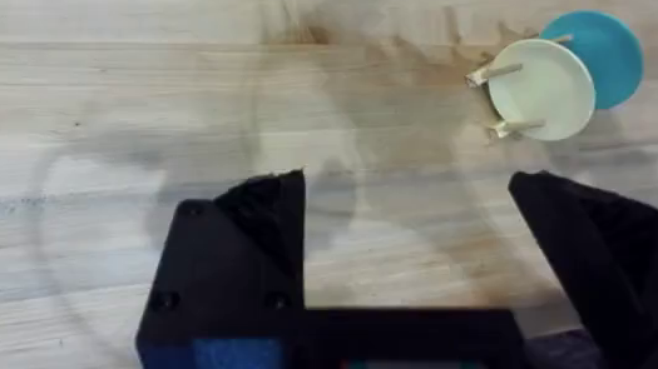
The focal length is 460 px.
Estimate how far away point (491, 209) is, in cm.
54.4
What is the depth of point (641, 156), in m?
0.613
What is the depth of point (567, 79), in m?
0.454
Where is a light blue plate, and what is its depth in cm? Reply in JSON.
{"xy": [604, 44], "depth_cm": 47.8}
